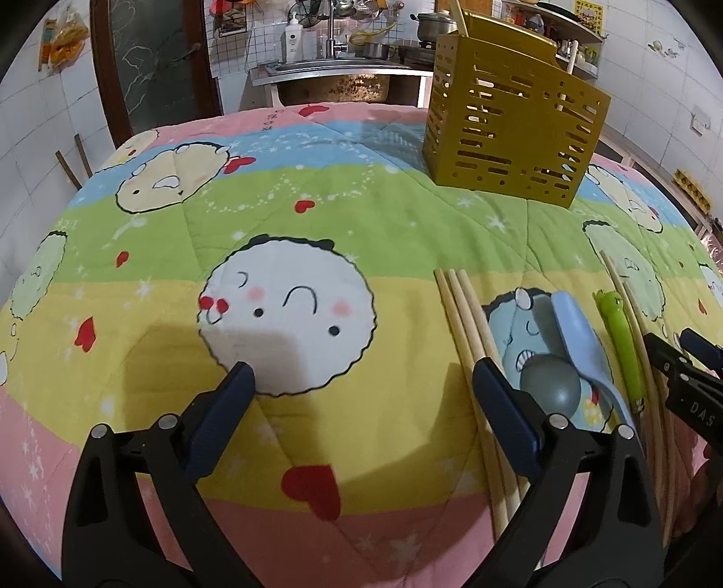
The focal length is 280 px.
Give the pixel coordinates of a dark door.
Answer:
(149,68)

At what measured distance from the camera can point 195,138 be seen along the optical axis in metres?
0.280

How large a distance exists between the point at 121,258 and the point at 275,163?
15.4 cm

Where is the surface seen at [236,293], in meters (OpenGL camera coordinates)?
(-0.067, -0.003, -0.140)

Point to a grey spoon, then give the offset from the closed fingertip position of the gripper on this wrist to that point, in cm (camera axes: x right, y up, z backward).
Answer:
(551, 389), offset (9.4, -1.5, 2.3)

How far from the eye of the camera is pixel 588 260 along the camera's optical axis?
16.4 centimetres

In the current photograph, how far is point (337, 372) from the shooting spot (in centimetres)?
11.7

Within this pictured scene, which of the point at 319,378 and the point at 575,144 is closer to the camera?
the point at 319,378

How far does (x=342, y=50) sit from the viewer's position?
101.4 centimetres

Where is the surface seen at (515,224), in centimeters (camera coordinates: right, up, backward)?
(11.6, 4.8, -18.5)

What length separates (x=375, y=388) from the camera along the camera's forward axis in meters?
0.113

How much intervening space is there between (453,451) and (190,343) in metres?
0.131

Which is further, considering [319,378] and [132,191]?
[132,191]

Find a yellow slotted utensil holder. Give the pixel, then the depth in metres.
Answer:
(513, 136), 0.175 metres

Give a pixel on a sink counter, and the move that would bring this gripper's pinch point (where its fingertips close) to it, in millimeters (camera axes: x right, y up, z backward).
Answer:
(335, 73), offset (-86, 739, -584)

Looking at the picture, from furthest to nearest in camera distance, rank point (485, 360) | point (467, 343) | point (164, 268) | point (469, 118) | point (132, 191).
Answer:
point (132, 191) → point (469, 118) → point (164, 268) → point (467, 343) → point (485, 360)

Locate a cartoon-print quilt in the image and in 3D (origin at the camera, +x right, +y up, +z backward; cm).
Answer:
(280,226), at (-5.2, 4.0, -17.3)

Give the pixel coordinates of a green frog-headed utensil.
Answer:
(622,344)

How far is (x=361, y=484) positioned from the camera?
0.087 m

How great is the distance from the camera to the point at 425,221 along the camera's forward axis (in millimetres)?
180

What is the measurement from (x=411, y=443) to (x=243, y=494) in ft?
0.234

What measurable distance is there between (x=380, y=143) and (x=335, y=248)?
151 mm

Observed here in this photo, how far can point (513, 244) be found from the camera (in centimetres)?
17.0
